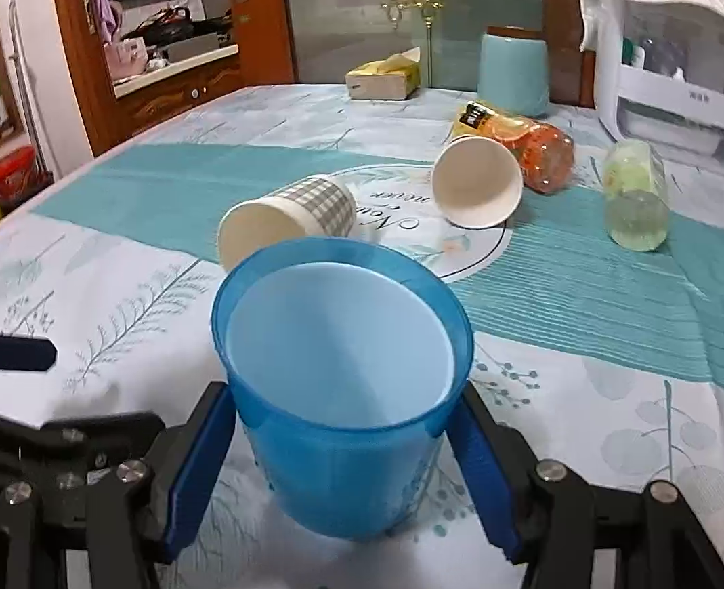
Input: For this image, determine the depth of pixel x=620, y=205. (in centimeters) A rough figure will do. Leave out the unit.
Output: 27
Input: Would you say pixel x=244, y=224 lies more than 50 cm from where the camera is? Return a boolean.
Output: false
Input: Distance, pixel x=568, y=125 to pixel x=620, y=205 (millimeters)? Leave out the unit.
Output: 328
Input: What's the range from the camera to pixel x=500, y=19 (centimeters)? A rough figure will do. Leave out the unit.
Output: 61
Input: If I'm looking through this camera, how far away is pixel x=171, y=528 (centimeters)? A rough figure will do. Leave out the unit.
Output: 6
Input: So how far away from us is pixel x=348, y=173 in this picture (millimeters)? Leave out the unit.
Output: 409
